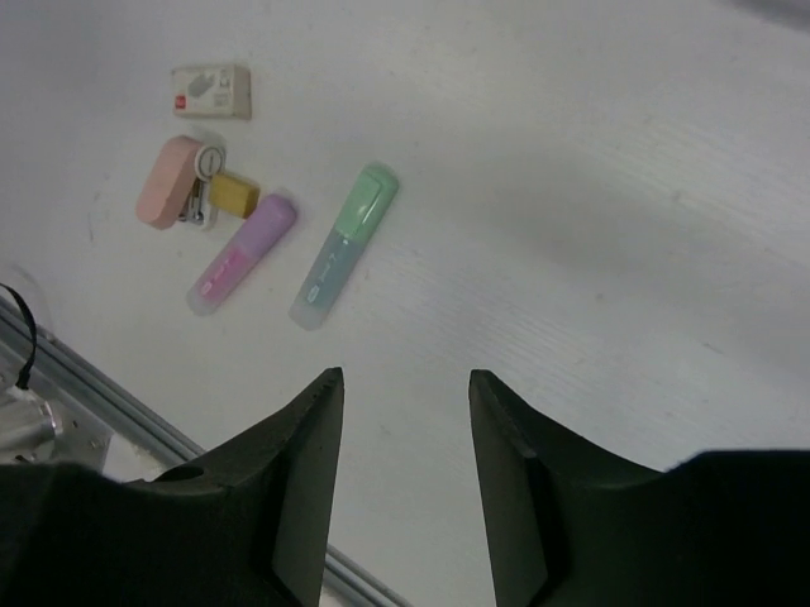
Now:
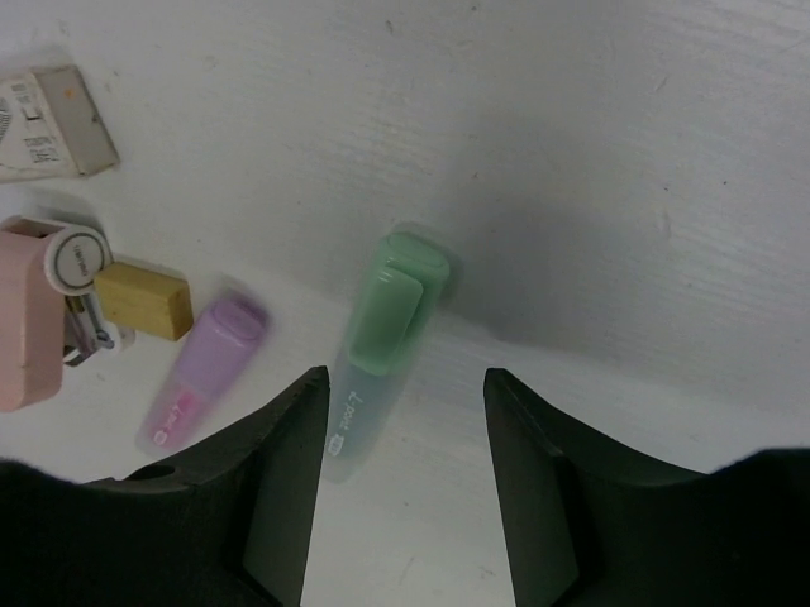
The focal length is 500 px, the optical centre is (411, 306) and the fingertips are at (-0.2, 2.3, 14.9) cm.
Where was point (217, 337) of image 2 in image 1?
[268, 211]
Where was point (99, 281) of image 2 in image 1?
[215, 177]
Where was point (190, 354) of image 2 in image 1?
[247, 225]
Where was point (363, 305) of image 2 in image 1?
[346, 199]
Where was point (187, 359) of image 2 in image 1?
[245, 228]
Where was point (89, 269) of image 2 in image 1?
[212, 169]
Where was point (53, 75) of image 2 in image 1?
[240, 69]
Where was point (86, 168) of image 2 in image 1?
[237, 112]
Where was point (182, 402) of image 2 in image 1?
[232, 257]
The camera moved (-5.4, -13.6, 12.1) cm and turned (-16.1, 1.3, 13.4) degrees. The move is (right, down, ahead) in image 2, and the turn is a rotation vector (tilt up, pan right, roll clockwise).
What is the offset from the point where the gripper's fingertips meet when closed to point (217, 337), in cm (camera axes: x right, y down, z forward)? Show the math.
In image 1: (268, 211)
Lens distortion: small
Corrected for the turn = (268, 211) rotated by (16.1, -1.3, -13.4) degrees = (205, 96)
Disparity in y = 96 - 337 = -241 px
Pixels from centre = 96 - 306 = -210 px
Depth = (focal length * move down - pixels from centre * move ahead) / disparity = (500 * (-13.6) - (-210) * 12.1) / (-241) = (-6800 - (-2541)) / (-241) = -4259 / (-241) = 17.7 cm
Right of the camera = (x - centre x) * depth / focal length = (217 - 411) * 17.7 / 500 = -6.9 cm
Down from the camera = (y - centre y) * depth / focal length = (337 - 306) * 17.7 / 500 = 1.1 cm
From the fingertips = (right, down, depth) - fingertips = (-6.9, 1.1, 17.7) - (-0.2, 2.3, 14.9) = (-6.7, -1.2, 2.8) cm
Between the fingers? no
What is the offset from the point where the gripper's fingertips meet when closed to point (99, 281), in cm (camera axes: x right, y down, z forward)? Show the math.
In image 1: (215, 177)
Lens distortion: small
Corrected for the turn = (215, 177) rotated by (16.1, -1.3, -13.4) degrees = (134, 70)
Disparity in y = 70 - 281 = -211 px
Pixels from centre = 70 - 306 = -236 px
Depth = (focal length * move down - pixels from centre * move ahead) / disparity = (500 * (-13.6) - (-236) * 12.1) / (-211) = (-6800 - (-2855.6)) / (-211) = -3944.4 / (-211) = 18.7 cm
Right of the camera = (x - centre x) * depth / focal length = (99 - 411) * 18.7 / 500 = -11.7 cm
Down from the camera = (y - centre y) * depth / focal length = (281 - 306) * 18.7 / 500 = -0.9 cm
From the fingertips = (right, down, depth) - fingertips = (-11.7, -0.9, 18.7) - (-0.2, 2.3, 14.9) = (-11.5, -3.2, 3.8) cm
Between the fingers? no
